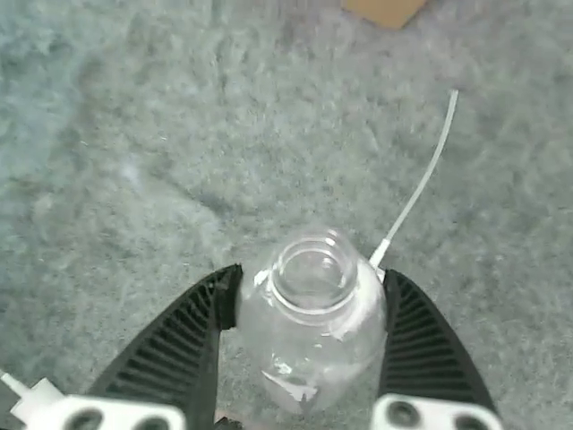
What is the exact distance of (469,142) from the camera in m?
0.233

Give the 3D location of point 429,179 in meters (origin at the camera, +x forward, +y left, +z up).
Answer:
(0.236, -0.078, 0.021)

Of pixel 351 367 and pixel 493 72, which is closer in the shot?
pixel 351 367

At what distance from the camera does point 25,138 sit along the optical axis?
229 mm

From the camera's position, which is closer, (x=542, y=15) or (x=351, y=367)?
(x=351, y=367)

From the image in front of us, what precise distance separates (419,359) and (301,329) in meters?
0.037

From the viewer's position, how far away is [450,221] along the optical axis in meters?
0.239

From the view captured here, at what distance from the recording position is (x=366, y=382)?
0.817 feet

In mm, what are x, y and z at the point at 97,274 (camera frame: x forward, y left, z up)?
(238, 117, -35)

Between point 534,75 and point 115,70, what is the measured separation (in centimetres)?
23.7

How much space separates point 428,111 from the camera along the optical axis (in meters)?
0.231

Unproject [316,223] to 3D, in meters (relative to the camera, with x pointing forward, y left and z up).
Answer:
(0.239, -0.012, -0.005)

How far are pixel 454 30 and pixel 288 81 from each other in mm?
96

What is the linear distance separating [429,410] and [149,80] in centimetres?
21.9

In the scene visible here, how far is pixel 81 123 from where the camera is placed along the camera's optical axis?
230 millimetres

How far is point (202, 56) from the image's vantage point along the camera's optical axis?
227mm

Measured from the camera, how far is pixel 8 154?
23.0 centimetres

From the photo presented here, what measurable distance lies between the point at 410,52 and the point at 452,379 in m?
0.193

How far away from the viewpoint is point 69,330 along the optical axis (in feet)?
0.794

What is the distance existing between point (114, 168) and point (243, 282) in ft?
0.473

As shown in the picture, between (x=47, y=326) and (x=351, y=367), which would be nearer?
(x=351, y=367)
